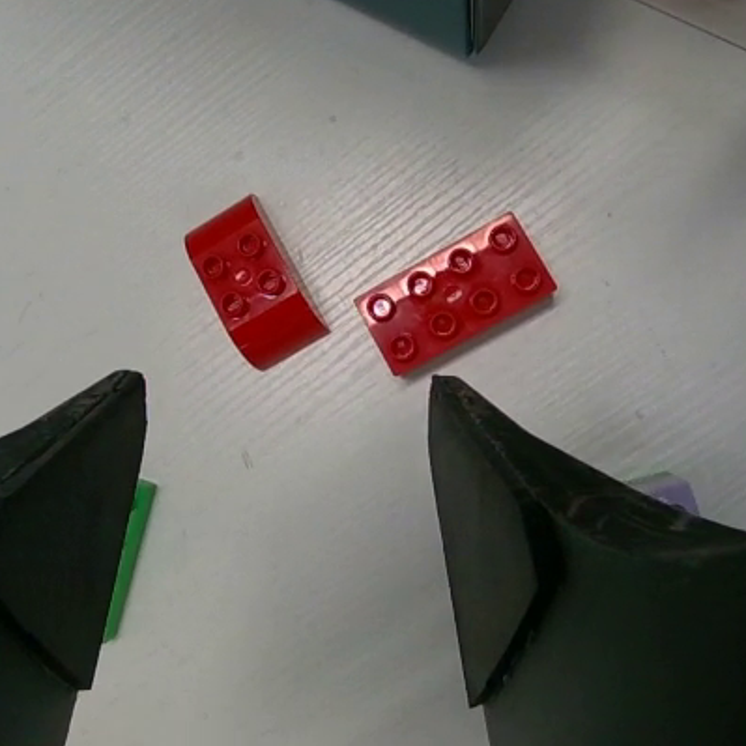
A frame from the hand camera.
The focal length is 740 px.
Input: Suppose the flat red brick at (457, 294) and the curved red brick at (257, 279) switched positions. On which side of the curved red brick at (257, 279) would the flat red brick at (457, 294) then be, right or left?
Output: left
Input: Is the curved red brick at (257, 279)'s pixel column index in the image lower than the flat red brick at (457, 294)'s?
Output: yes
